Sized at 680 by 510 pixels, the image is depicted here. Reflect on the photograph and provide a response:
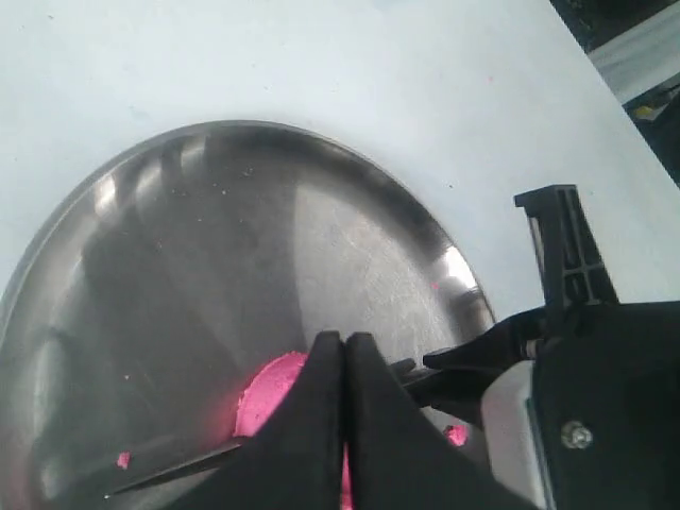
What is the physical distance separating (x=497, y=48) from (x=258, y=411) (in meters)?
0.430

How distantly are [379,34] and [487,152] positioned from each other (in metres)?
0.125

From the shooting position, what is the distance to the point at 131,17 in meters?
0.272

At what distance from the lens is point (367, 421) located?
0.264ft

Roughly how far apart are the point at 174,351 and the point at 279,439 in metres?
0.155

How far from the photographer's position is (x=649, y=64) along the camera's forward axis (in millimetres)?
996

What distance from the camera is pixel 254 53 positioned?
0.313m

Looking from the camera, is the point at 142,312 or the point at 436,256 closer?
the point at 142,312

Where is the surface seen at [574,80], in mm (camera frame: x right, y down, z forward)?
(266, -171, 596)

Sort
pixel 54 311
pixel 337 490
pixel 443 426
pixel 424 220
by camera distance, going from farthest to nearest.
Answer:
pixel 424 220 → pixel 443 426 → pixel 54 311 → pixel 337 490

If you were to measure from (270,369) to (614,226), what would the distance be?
0.402 m

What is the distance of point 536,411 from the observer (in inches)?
5.30

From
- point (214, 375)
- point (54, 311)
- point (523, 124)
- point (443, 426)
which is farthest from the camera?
point (523, 124)

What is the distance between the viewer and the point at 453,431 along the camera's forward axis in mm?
284

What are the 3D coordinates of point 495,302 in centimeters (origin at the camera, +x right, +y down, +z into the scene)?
(10.6, 4.8, 35.2)

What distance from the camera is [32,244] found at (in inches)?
7.85

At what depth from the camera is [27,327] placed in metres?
0.186

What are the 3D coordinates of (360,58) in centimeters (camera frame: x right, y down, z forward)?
(1.6, -12.3, 37.3)

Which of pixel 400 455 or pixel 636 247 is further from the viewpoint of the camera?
pixel 636 247

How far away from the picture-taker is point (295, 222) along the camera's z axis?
0.916ft

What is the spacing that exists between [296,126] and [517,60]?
0.321 metres

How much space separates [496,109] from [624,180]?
0.661 feet

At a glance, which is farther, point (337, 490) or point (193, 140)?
point (193, 140)
